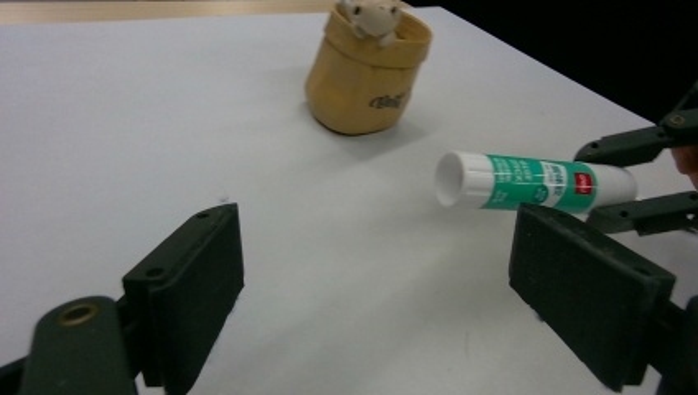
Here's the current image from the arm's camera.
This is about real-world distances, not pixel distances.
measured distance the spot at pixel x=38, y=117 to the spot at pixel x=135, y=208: 3.9 inches
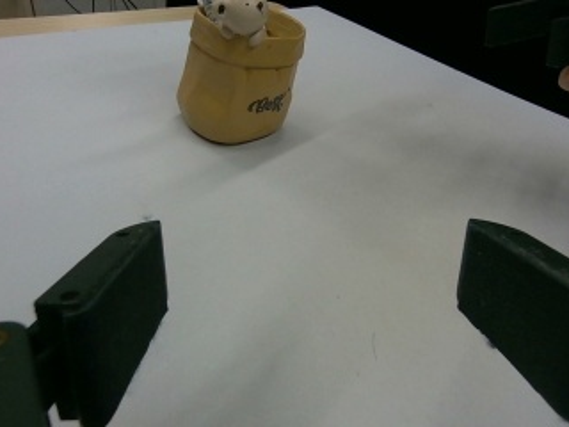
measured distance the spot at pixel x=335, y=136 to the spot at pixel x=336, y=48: 9.1 inches
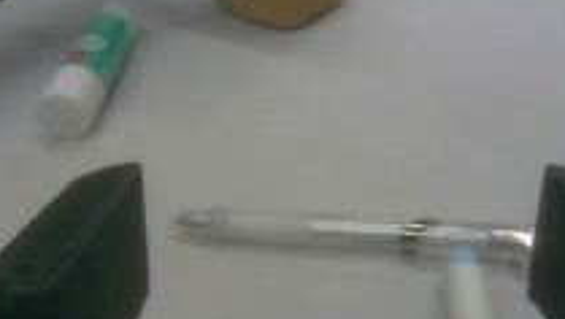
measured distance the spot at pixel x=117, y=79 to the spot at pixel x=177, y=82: 1.4 inches
